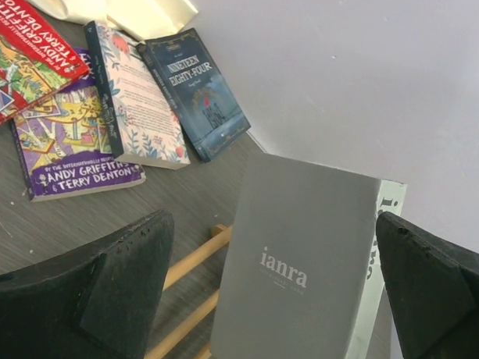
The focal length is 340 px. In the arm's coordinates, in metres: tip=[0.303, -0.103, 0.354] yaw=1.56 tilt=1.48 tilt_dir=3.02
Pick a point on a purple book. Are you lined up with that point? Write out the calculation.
Purple book: pixel (71, 168)
Where the gripper would land, going straight down: (12, 312)
Error right in the picture ≈ -0.005 m (as if seen from straight overhead; perspective puts the point's pixel right of the landing spot)
Error up in the picture ≈ 0.157 m
Picture right, in the arm's axes = (cos(yaw), sin(yaw)) = (cos(1.56), sin(1.56)) = (0.011, 1.000)
Picture up, in the arm's axes = (-sin(yaw), cos(yaw)) = (-1.000, 0.011)
Move = error right · picture right + error up · picture up = -0.005 · (0.011, 1.000) + 0.157 · (-1.000, 0.011) = (-0.157, -0.003) m
Goal = tip + move = (0.303, -0.103) + (-0.157, -0.003) = (0.146, -0.106) m
Length of the move = √((-0.157)² + (-0.003)²) = 0.157 m
Lined up (within 0.02 m)? 0.157 ≥ 0.02, so no
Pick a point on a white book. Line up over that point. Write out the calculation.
White book: pixel (301, 288)
Where the gripper would land, going straight down: (12, 312)
Error right in the picture ≈ 0.134 m
Error up in the picture ≈ 0.009 m
Picture right, in the arm's axes = (cos(yaw), sin(yaw)) = (cos(1.56), sin(1.56)) = (0.011, 1.000)
Picture up, in the arm's axes = (-sin(yaw), cos(yaw)) = (-1.000, 0.011)
Move = error right · picture right + error up · picture up = 0.134 · (0.011, 1.000) + 0.009 · (-1.000, 0.011) = (-0.008, 0.134) m
Goal = tip + move = (0.303, -0.103) + (-0.008, 0.134) = (0.295, 0.031) m
Length of the move = √((-0.008)² + 0.134²) = 0.134 m
Lined up already (within 0.02 m)? 0.134 ≥ 0.02, so no
